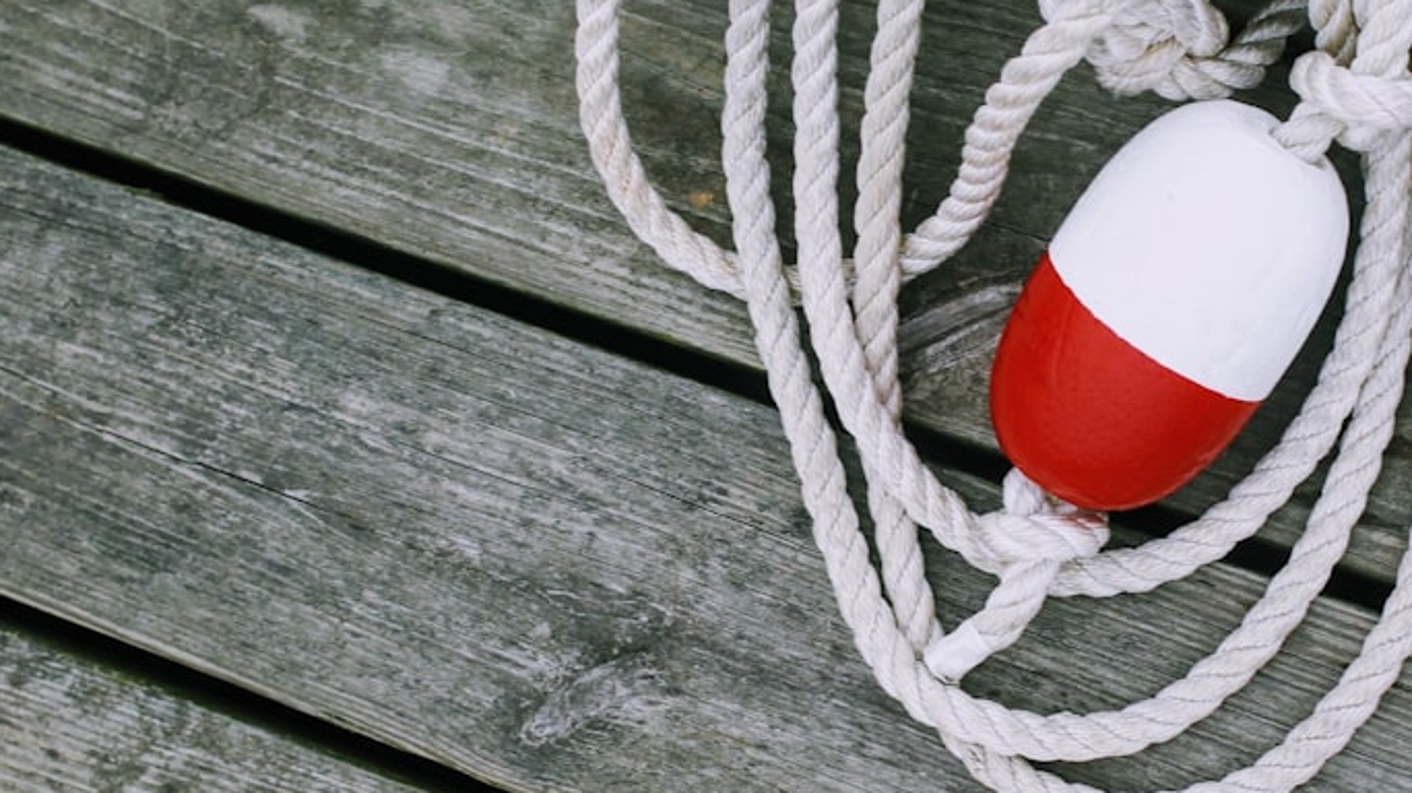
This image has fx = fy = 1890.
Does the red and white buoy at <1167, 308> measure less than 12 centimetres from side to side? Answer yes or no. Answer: Yes.
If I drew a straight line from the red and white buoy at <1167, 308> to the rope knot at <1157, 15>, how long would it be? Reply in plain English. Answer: Straight-line distance, the red and white buoy at <1167, 308> to the rope knot at <1157, 15>: 10.2 centimetres.
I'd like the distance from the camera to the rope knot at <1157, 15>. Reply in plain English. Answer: From the lens, the rope knot at <1157, 15> is about 59.2 centimetres away.
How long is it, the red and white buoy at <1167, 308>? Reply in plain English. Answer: The span of the red and white buoy at <1167, 308> along its longest direction is 12.9 centimetres.
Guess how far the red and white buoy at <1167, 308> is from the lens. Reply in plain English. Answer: The red and white buoy at <1167, 308> is at a depth of 55.4 centimetres.
